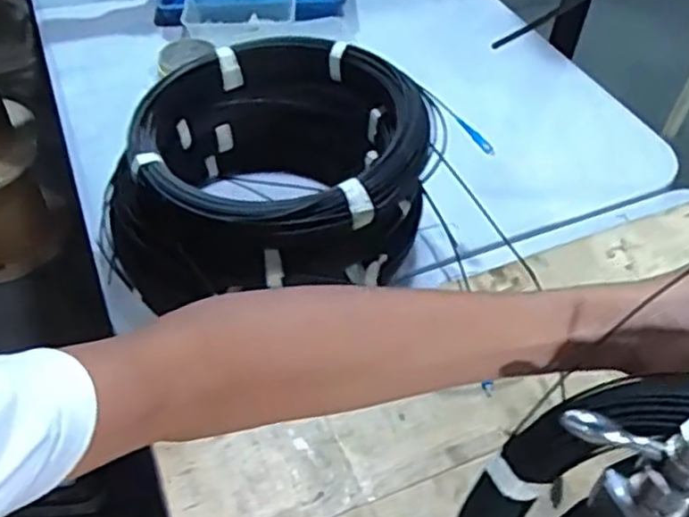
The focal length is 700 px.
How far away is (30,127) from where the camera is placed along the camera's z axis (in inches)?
65.48

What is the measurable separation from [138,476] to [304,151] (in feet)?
1.63

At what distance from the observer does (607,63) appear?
72.24 inches

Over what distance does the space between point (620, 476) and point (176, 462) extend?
394 mm

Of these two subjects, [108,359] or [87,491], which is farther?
[87,491]

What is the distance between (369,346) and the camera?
38.6 centimetres

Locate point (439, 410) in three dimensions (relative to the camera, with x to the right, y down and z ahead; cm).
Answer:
(8.9, 14.3, 67.1)

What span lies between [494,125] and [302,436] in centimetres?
56.8

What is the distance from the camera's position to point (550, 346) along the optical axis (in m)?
0.41

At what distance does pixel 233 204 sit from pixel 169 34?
27.86 inches

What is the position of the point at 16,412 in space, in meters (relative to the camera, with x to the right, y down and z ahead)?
(-0.130, 0.061, 0.275)

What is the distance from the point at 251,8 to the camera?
1168 mm

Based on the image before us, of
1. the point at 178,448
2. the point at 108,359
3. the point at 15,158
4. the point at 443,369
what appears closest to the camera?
the point at 108,359

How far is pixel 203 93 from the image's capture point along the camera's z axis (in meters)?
0.80

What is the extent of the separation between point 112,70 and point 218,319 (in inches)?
36.71

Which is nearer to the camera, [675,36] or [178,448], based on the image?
[178,448]

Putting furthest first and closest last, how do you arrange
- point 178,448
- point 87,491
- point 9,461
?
point 87,491 → point 178,448 → point 9,461

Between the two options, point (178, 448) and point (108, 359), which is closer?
point (108, 359)

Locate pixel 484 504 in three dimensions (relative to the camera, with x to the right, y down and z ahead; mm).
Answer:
(85, 150, 436)

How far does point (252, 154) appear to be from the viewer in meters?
0.90

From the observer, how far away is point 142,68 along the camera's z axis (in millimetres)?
1161

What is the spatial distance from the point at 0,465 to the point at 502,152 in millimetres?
819

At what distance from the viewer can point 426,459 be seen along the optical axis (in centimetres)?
63.9
